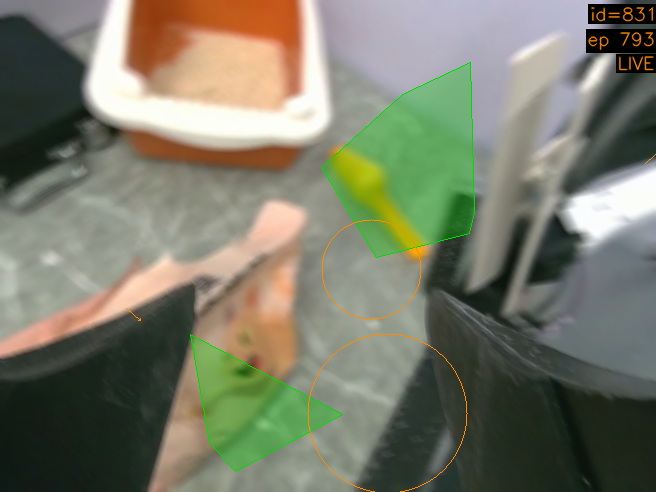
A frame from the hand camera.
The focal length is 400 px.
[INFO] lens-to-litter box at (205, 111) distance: 0.475 meters
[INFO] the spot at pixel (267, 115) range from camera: 0.495 meters
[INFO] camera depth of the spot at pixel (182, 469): 0.344 meters
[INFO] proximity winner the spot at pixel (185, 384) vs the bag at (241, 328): The spot at pixel (185, 384)
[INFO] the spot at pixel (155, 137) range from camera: 0.503 meters
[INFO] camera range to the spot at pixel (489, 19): 0.631 meters
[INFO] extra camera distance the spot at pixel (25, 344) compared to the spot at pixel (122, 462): 0.173 meters
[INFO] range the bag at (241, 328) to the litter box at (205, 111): 0.274 meters
